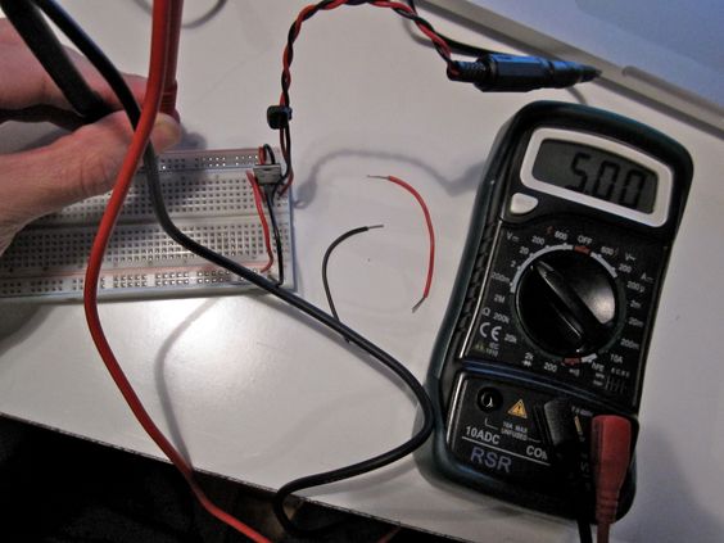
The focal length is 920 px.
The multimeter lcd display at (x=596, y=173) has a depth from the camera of 34 cm.
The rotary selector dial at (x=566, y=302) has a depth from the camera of 33 cm.
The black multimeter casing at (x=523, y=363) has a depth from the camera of 33 cm.
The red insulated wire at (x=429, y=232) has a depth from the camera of 37 cm.
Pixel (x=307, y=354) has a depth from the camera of 35 cm.
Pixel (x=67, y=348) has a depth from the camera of 35 cm.
